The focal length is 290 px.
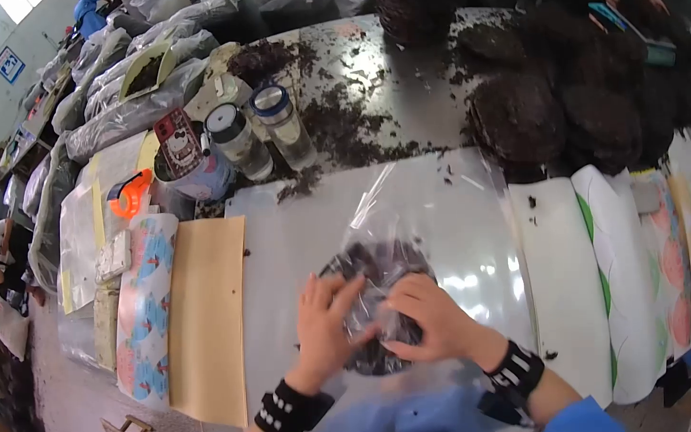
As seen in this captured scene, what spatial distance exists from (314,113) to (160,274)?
482mm

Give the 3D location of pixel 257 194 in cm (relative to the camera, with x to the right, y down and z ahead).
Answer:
(-18.3, -4.5, 58.6)

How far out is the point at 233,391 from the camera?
428mm

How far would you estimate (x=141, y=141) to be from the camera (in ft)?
2.245

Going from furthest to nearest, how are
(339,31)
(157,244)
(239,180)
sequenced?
(339,31) → (239,180) → (157,244)

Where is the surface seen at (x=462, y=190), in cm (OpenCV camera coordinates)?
(22.1, -4.8, 52.1)

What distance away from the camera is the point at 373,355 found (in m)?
0.363

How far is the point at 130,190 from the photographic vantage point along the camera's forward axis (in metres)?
0.584

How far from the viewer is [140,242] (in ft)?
1.688

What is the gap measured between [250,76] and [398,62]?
38.6cm

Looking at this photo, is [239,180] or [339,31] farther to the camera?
[339,31]

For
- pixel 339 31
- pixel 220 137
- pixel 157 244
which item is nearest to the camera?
pixel 220 137

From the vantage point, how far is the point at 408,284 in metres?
0.341

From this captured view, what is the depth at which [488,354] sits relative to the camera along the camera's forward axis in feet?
1.003

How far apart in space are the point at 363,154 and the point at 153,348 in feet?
1.904

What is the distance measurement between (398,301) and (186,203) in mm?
525

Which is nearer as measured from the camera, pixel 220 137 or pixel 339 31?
pixel 220 137

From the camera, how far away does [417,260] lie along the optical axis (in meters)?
0.382

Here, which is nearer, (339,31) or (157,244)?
(157,244)

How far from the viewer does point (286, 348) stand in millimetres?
458

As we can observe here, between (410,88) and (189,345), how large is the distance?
0.732 metres

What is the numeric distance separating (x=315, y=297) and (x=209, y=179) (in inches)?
13.26

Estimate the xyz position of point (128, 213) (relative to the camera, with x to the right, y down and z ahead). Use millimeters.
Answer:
(-533, -5, 573)
